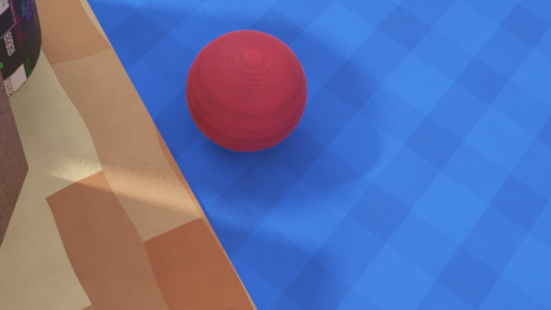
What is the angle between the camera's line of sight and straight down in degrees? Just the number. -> 30
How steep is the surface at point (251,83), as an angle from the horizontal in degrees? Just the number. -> 24
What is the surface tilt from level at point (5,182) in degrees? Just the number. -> 90
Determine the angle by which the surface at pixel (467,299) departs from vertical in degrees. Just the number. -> 90
